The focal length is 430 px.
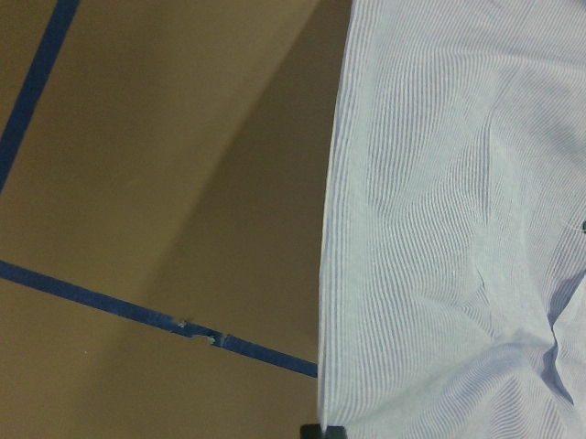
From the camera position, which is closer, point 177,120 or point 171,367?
point 177,120

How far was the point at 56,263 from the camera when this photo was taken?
25.2cm

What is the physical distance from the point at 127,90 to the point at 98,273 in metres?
0.11

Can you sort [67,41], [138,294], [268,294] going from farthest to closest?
[268,294], [138,294], [67,41]

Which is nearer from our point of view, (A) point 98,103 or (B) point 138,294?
(A) point 98,103

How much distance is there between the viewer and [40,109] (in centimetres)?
23.4

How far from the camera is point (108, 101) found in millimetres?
242

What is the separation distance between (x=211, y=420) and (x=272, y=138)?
0.20 meters

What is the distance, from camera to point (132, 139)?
24.9 cm

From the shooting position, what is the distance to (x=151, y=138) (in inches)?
9.90

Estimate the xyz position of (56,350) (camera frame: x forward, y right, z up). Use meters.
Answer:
(0.262, -0.146, -0.080)

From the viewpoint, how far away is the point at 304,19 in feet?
0.85

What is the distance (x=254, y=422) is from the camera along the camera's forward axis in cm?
30.5

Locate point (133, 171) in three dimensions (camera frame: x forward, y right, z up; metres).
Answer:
(0.253, -0.095, 0.030)

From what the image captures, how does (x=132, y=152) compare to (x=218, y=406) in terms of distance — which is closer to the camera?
(x=132, y=152)

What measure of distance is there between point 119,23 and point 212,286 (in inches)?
6.48

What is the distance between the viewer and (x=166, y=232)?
0.27 m

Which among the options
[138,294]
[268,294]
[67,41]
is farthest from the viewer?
[268,294]

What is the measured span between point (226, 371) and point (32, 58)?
22.3 centimetres

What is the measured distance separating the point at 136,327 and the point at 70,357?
0.143 ft

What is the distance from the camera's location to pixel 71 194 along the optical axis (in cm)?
24.7

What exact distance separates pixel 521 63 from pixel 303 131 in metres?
0.15

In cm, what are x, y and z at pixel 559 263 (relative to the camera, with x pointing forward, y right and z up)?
(31.6, 19.8, -3.1)
